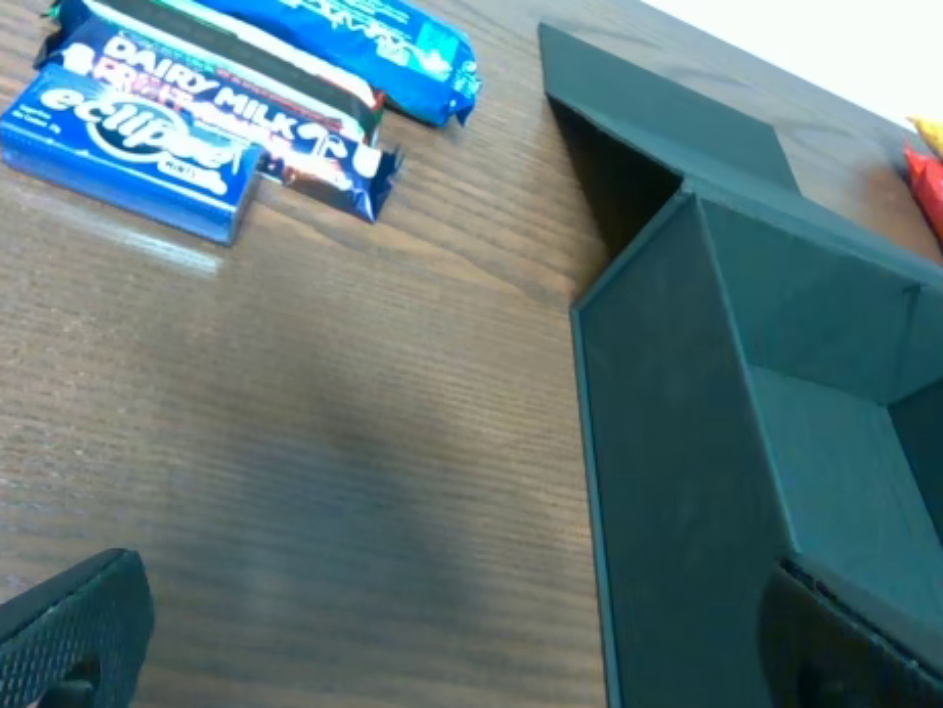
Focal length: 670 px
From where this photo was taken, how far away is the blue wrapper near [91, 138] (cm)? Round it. Maybe 22 centimeters.
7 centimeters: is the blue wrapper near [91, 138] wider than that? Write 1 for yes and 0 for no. 0
